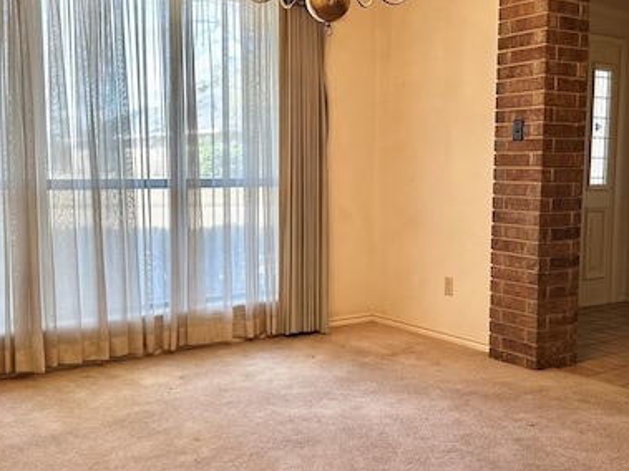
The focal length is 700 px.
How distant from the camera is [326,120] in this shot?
4730 millimetres

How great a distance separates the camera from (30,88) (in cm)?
370

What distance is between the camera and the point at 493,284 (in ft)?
13.7

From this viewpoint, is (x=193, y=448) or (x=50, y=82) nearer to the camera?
(x=193, y=448)

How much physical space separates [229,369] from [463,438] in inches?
59.6

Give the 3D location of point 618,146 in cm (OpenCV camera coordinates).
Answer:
(257, -75, 590)

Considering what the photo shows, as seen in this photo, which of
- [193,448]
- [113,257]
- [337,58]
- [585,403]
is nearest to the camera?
[193,448]

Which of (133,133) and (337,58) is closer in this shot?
(133,133)

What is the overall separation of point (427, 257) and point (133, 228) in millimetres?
1938

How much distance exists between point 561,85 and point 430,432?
2.07 metres

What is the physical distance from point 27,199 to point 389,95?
2525mm

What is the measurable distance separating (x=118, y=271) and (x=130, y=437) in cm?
130

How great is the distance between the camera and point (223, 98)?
433cm

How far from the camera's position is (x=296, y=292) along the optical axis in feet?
15.3

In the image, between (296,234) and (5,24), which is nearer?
(5,24)

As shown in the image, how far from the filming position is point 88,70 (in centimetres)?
386

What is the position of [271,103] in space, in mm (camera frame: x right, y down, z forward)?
(-276, -849, 4520)

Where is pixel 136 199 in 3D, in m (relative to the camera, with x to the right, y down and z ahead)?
(-1.02, -0.21, 4.07)

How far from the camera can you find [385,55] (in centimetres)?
498

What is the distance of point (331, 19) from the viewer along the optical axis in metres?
2.65

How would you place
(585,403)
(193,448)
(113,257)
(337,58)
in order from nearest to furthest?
(193,448), (585,403), (113,257), (337,58)

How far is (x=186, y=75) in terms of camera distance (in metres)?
4.18

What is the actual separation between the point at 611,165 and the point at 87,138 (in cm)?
425
